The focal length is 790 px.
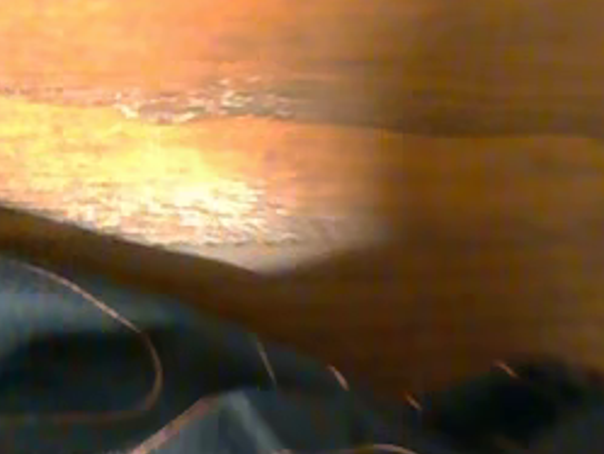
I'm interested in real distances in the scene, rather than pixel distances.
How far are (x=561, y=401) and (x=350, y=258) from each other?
43 mm

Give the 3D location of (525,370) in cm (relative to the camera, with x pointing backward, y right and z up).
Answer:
(-13.3, 3.9, -2.5)

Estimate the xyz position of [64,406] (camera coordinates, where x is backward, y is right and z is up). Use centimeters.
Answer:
(-13.4, -3.9, -3.0)

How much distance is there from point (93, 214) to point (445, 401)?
0.069m

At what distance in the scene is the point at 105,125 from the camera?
0.455ft

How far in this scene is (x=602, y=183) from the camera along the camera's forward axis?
12.8cm

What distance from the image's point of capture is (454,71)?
129 millimetres

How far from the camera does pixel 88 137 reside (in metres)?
0.139

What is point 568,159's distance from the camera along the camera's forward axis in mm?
129

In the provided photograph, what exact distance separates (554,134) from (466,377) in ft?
0.145

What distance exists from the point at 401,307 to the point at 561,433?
3.4 cm

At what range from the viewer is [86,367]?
0.441ft

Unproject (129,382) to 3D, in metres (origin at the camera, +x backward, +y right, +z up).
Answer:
(-0.133, -0.028, -0.026)

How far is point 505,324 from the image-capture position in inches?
5.28

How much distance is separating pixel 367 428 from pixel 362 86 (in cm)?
5.6

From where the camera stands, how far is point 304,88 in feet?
0.436

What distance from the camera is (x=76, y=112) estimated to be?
13.9cm

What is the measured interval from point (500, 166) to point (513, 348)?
0.032 meters
